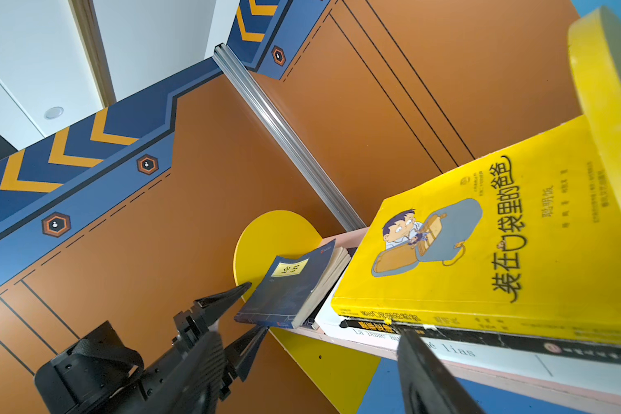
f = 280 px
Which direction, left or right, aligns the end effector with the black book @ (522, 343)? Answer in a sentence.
Pretty sure it's right.
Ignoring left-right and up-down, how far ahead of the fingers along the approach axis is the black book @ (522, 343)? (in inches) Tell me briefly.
Something like 1.3 inches.
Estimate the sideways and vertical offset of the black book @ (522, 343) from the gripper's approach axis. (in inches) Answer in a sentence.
You'd move 4.5 inches right and 1.8 inches down.
